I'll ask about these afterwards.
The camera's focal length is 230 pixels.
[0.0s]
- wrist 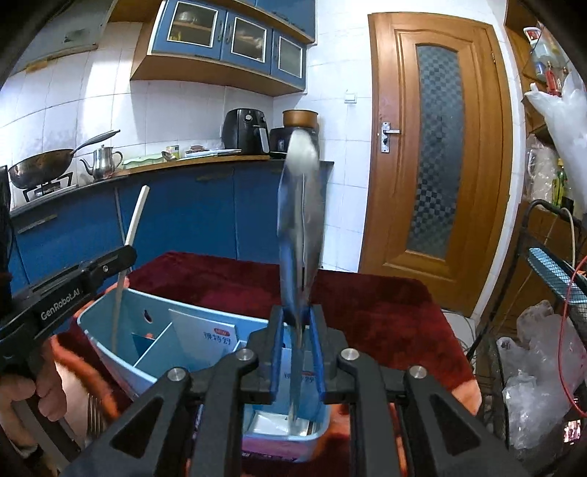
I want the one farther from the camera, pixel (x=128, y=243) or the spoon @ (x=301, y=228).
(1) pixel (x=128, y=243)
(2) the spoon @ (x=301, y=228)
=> 1
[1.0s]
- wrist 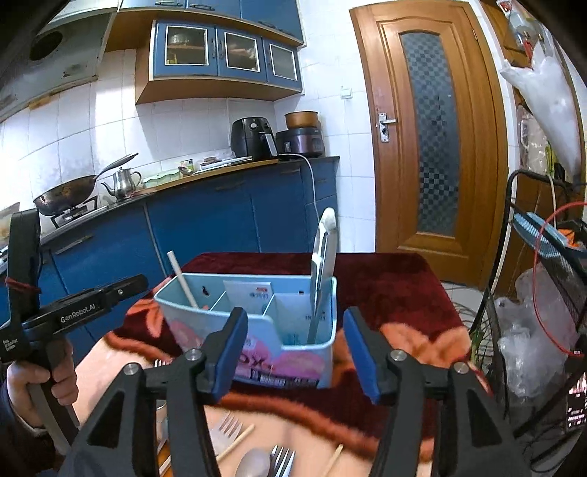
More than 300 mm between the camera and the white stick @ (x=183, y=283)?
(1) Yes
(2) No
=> 2
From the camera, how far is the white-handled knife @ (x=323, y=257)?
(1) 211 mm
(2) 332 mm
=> 1
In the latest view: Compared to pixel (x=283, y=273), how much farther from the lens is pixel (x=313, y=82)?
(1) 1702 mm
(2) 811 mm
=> 2
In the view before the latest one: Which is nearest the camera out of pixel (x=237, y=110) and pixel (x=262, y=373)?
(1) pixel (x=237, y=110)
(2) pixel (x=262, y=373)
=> 2
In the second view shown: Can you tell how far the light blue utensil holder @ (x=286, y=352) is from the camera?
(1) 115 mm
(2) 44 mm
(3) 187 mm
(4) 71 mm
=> 3
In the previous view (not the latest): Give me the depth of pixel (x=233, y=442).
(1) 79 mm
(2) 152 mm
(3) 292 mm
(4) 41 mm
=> 4
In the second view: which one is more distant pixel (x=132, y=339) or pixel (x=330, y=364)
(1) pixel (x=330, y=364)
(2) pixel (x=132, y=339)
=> 2
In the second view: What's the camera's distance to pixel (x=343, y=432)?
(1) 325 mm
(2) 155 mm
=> 2
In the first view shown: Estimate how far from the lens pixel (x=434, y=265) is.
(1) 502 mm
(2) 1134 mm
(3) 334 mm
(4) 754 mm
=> 2
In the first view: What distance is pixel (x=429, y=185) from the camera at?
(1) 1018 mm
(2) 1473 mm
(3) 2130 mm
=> 1
